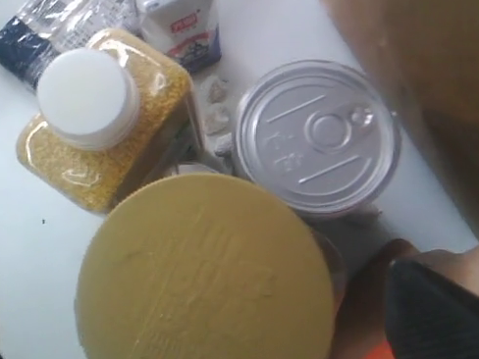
Q1. Give the straight-line distance between the small white cap @ 88,98 and the tool tip. Reply in plain English.
A1. 10.4 centimetres in a straight line.

Q2. Would the gripper still be short of the round gold lid @ 204,301 after advancing 2 centimetres in the direction it points?
A2. Yes

Q3. Gripper pointing at the round gold lid @ 204,301 with under 5 centimetres of offset from its axis?
A3. Yes

